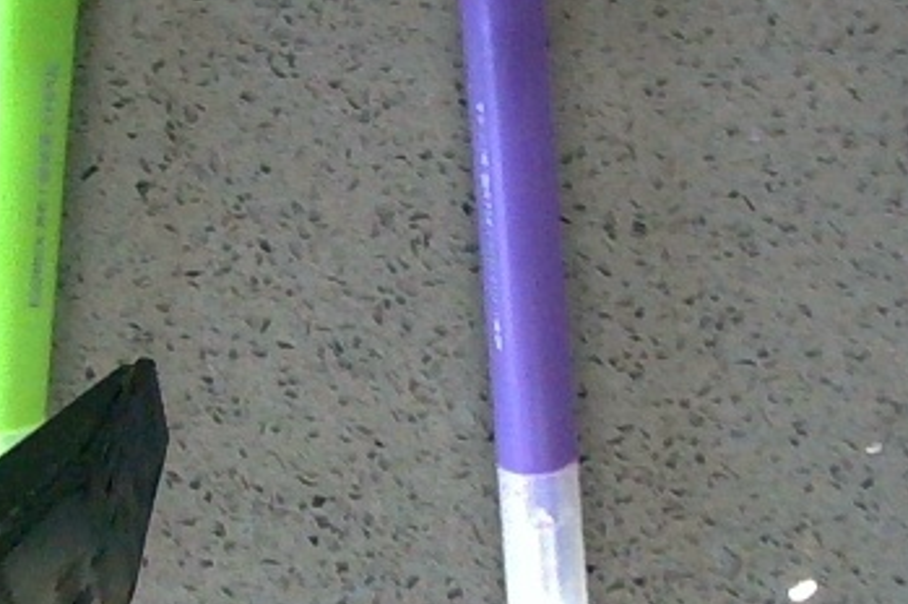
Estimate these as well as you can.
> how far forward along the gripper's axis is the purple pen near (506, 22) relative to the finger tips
Around 10.3 cm forward.
